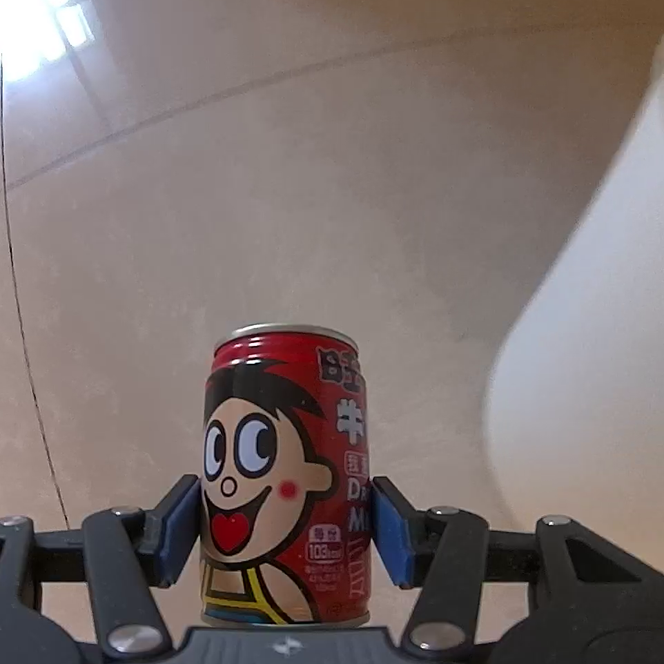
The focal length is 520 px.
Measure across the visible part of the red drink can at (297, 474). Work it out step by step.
Real span ≈ 4.2 cm
Endpoints: (201, 474), (368, 474)
Span in pixels = 368 - 201 = 167 px
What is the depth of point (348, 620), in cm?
11.4
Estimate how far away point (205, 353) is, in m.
0.348
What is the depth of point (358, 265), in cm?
35.9
